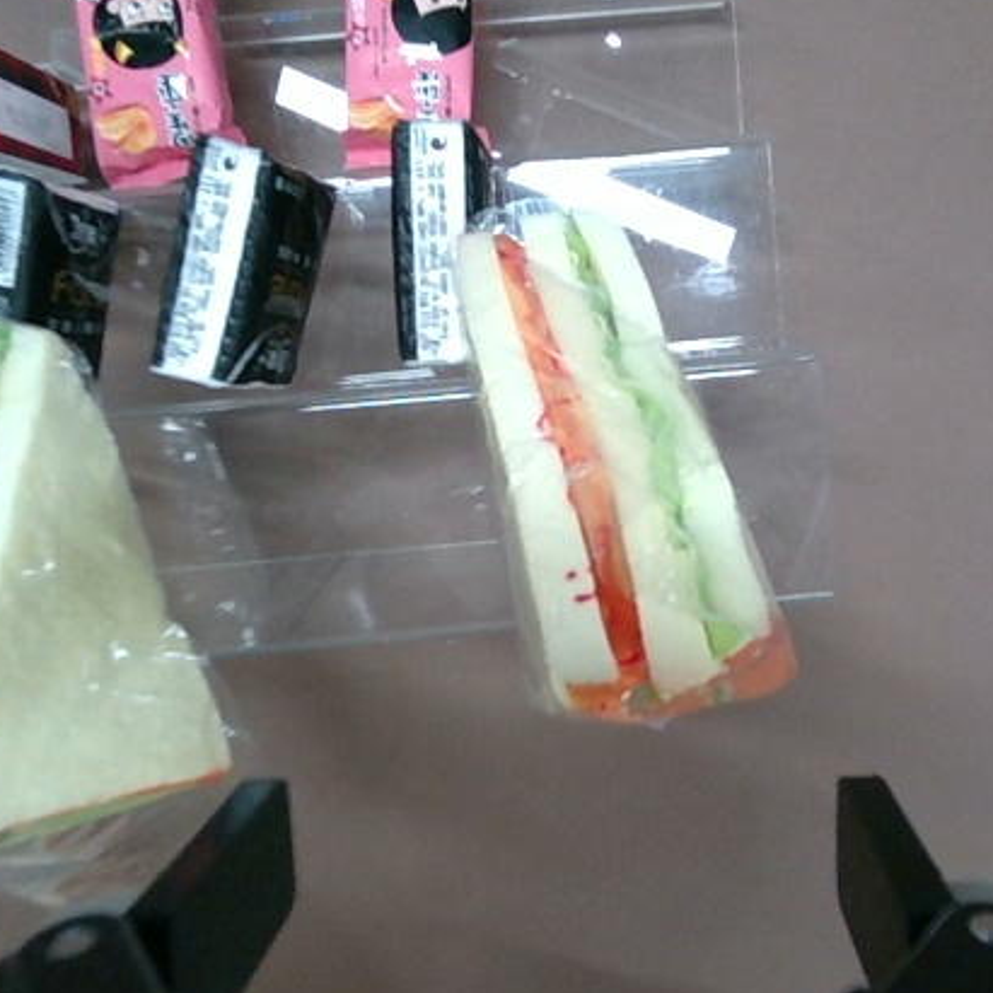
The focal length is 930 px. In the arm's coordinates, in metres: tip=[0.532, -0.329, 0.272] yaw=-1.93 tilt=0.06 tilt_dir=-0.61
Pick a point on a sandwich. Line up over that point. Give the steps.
Sandwich: pixel (651, 617)
Where the gripper would land: (606, 538)
Error right in the image ≈ 0.013 m
Error up in the image ≈ 0.021 m (as if seen from straight overhead; perspective puts the point's pixel below the landing spot)
Image right, in the arm's axes = (cos(yaw), sin(yaw)) = (cos(-1.93), sin(-1.93)) = (-0.352, -0.936)
Image up, in the arm's axes = (-sin(yaw), cos(yaw)) = (0.936, -0.352)
Move = error right × image right + error up × image up = 0.013 × (-0.352, -0.936) + 0.021 × (0.936, -0.352) = (0.015, -0.020) m
Goal = tip + move = (0.532, -0.329) + (0.015, -0.020) = (0.547, -0.349) m
Length of the move = √(0.015² + (-0.020)²) = 0.025 m
Lined up before the move (within 0.02 m)? 0.025 ≥ 0.02, so no
